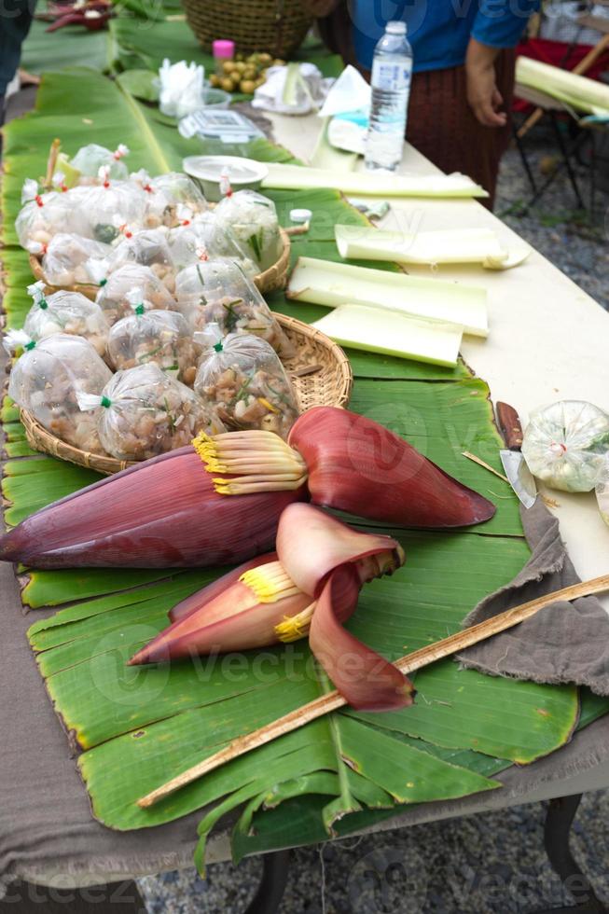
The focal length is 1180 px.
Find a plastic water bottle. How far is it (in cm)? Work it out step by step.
Pixel: (389, 99)
Opposite edges: (381, 168), (396, 22)
Apparent span = sqrt((396 - 381)**2 + (168 - 22)**2) = 147 px
Actual span ~ 21.2 cm
Depth = focal length * actual span / apparent span = 1180 * 21.2 / 147 = 170.2 cm
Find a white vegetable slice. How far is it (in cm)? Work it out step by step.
Pixel: (372, 183)
Opposite edges: (266, 177), (486, 192)
Apparent span = sqrt((486 - 266)**2 + (192 - 177)**2) = 221 px
Actual span ~ 32.0 cm
Depth = focal length * actual span / apparent span = 1180 * 32.0 / 221 = 170.9 cm
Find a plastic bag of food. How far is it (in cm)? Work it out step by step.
Pixel: (149, 414)
Opposite edges: (80, 405), (220, 422)
Apparent span = sqrt((220 - 80)**2 + (422 - 405)**2) = 141 px
Actual span ~ 13.2 cm
Depth = focal length * actual span / apparent span = 1180 * 13.2 / 141 = 110.5 cm
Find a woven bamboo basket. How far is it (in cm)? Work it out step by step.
Pixel: (303, 370)
Opposite edges: (34, 449), (348, 359)
Apparent span = sqrt((348 - 34)**2 + (449 - 359)**2) = 327 px
Actual span ~ 35.0 cm
Depth = focal length * actual span / apparent span = 1180 * 35.0 / 327 = 126.3 cm
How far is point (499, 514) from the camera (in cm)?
114.8
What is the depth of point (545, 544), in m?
1.10
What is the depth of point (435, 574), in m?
1.09
